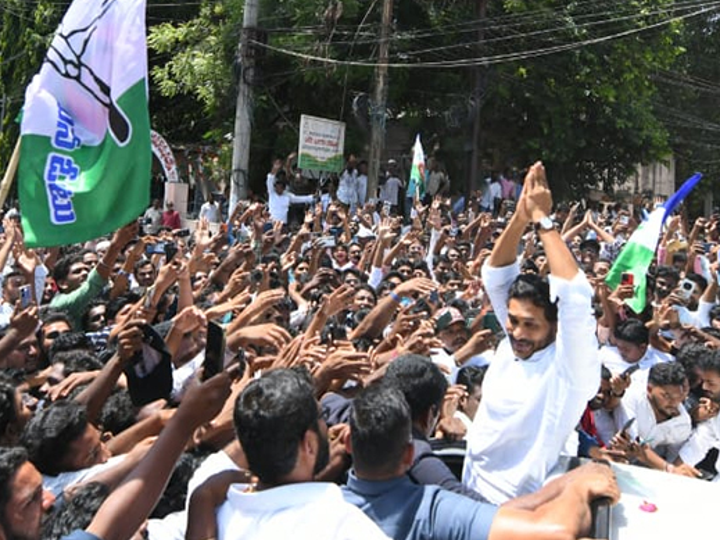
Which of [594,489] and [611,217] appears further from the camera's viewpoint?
[611,217]

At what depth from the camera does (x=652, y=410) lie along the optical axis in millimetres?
5341

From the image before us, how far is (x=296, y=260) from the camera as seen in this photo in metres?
10.8

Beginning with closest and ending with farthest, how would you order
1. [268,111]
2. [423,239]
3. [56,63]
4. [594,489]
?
[594,489], [56,63], [423,239], [268,111]

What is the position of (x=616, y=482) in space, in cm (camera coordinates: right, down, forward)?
(72, 60, 261)

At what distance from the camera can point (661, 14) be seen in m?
23.5

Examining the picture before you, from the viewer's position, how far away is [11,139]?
27633 mm

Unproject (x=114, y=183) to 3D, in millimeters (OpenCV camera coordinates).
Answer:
(-1025, -358, 3772)

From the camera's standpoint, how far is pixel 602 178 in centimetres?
2740

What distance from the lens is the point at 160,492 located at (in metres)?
2.40

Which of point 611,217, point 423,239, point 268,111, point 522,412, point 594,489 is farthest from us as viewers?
point 268,111

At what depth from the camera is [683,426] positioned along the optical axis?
5.20m

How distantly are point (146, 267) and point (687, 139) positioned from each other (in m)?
30.3

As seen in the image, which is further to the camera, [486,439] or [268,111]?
[268,111]

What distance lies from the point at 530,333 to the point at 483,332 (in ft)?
7.91

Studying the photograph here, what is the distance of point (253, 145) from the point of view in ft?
74.4

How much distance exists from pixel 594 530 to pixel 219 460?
1.08 meters

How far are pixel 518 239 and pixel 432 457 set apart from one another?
914 millimetres

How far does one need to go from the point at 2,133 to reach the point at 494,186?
16.7 m

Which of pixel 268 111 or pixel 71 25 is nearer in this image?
pixel 71 25

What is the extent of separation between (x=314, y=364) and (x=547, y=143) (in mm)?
21489

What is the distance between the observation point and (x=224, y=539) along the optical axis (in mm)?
2131

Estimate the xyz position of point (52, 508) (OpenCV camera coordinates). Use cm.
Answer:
(-93, 72, 270)
